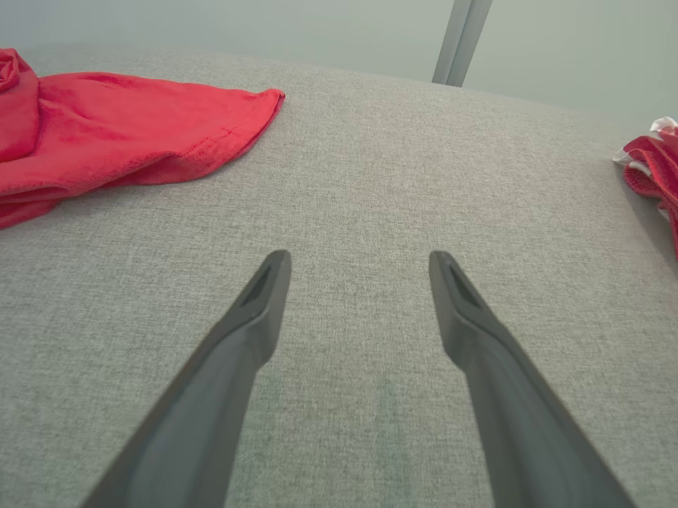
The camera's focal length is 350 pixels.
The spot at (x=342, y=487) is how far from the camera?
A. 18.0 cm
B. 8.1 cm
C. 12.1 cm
C
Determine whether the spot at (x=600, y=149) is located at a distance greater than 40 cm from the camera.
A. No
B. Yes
A
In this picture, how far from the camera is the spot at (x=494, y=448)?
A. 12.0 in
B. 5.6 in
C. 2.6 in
C
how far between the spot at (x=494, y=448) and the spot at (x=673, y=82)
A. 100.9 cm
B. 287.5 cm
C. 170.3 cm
A
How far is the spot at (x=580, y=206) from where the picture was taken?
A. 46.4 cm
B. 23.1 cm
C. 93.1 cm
B
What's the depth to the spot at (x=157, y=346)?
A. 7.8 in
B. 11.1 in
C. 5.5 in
C
